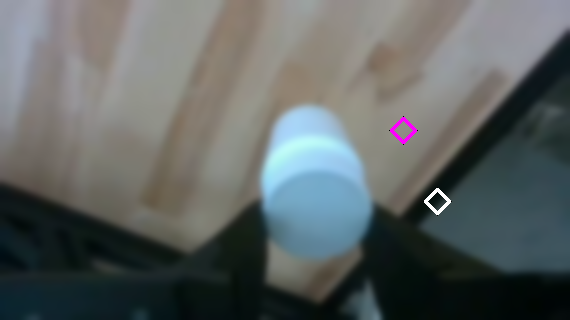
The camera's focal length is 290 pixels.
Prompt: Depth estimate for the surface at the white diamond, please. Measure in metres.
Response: 0.229 meters

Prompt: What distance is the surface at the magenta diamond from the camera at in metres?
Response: 0.203 meters

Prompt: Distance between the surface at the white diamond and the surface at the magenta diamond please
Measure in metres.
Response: 0.071 meters

